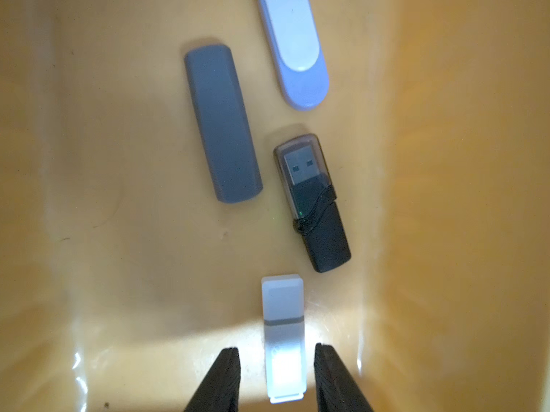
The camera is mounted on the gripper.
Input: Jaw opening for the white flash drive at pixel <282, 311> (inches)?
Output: 0.7 inches
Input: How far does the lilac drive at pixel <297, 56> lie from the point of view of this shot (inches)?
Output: 3.7 inches
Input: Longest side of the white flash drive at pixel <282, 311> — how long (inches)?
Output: 2.3 inches
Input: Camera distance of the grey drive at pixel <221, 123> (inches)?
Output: 3.6 inches
